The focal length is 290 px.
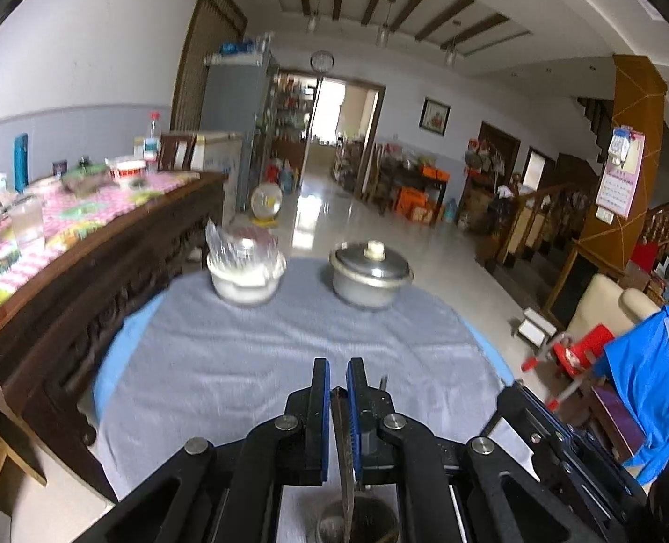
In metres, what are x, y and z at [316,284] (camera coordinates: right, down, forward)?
(-0.047, 0.034, 0.771)

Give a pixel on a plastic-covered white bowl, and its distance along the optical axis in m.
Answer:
[246,271], 0.572 m

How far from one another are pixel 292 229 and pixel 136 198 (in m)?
2.331

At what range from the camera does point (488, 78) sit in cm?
368.5

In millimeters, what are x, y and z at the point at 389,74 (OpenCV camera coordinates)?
(879, -3239, 3827)

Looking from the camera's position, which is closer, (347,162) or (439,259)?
(439,259)

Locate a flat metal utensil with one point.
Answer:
(345, 444)

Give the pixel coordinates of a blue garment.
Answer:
[652, 383]

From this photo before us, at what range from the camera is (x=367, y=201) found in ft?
15.242

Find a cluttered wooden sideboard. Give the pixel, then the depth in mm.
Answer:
[100,253], 363 mm

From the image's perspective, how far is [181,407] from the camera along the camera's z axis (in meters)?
0.356

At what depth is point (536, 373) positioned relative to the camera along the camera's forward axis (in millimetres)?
1500

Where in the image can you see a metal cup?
[372,514]

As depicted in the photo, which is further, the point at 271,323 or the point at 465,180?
the point at 465,180

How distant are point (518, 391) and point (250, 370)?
430 mm

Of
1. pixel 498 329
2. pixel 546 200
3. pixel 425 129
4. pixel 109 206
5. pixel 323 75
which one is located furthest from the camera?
pixel 425 129

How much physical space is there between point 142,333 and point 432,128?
16.435 ft

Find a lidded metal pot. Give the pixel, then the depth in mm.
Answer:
(372, 271), 670 mm

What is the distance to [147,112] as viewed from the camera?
1579 mm

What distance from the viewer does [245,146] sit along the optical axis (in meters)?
2.652

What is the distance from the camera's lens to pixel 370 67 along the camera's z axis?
3774mm

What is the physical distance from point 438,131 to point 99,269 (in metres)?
5.068

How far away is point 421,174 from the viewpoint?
3965 millimetres
